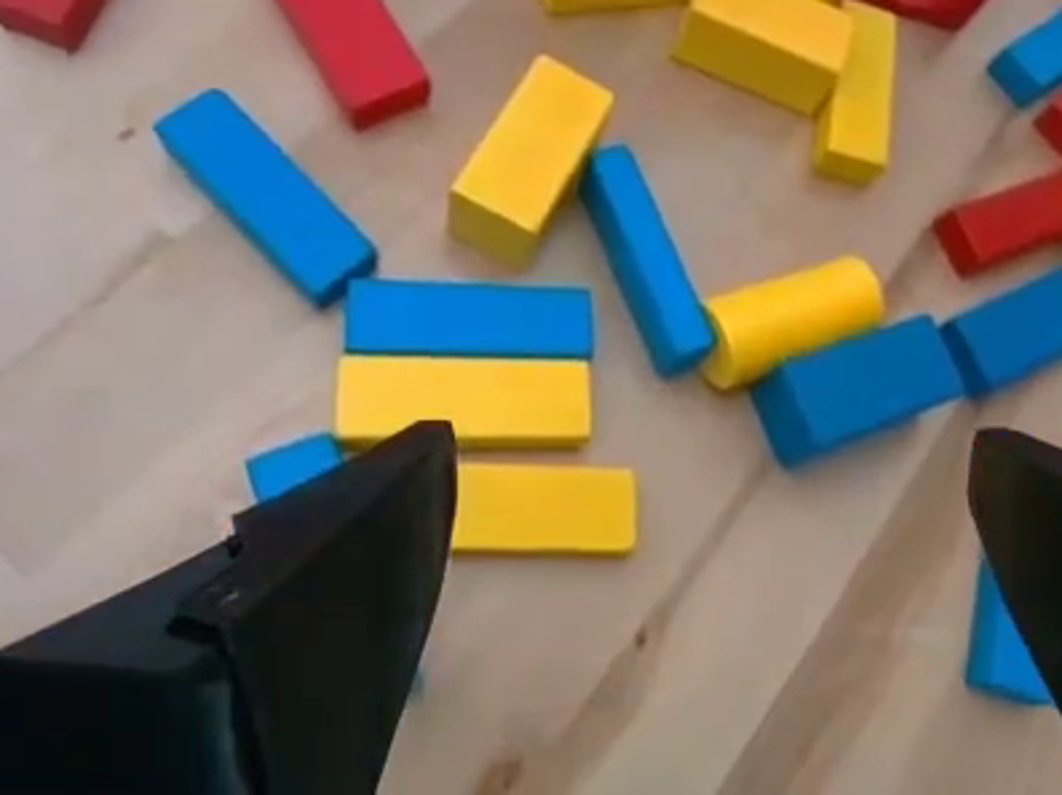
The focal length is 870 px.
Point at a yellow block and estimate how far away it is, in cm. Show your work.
Pixel: (520, 175)
Opposite edges: (479, 244), (574, 74)
Size in the image = √((574 − 479)² + (244 − 74)²) = 195 px
True size ≈ 6.6 cm
Distance = focal length × true size / size in the image = 870 × 6.6 / 195 = 29.4 cm
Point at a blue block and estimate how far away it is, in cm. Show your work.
Pixel: (223, 148)
Opposite edges: (182, 106), (348, 280)
Size in the image = √((348 − 182)² + (280 − 106)²) = 240 px
True size ≈ 7.7 cm
Distance = focal length × true size / size in the image = 870 × 7.7 / 240 = 27.9 cm
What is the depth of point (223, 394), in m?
0.260
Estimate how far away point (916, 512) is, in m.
0.302
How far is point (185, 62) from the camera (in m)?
0.290
